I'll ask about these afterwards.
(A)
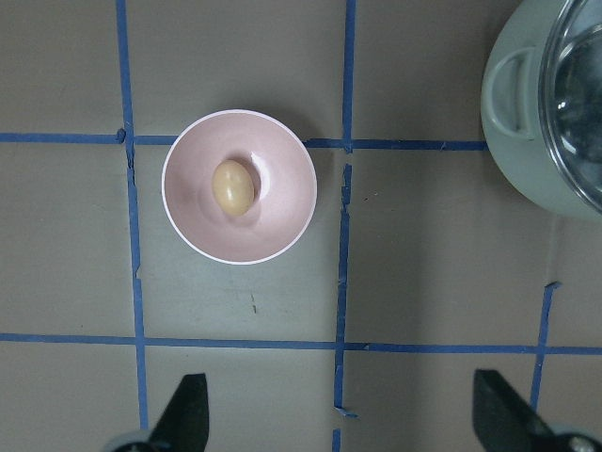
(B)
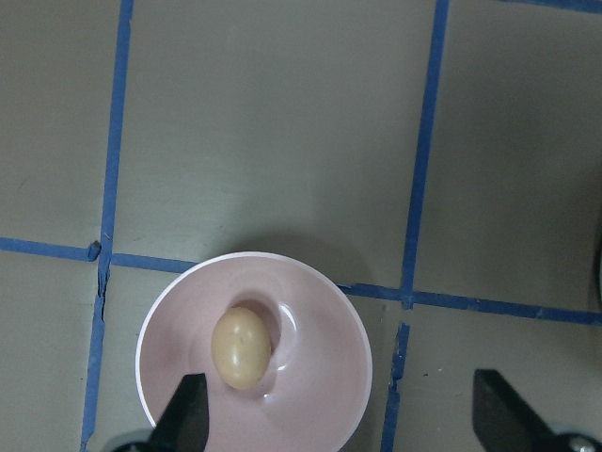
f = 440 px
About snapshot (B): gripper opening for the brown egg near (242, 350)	4.2 cm.
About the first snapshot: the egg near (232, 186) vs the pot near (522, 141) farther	The egg.
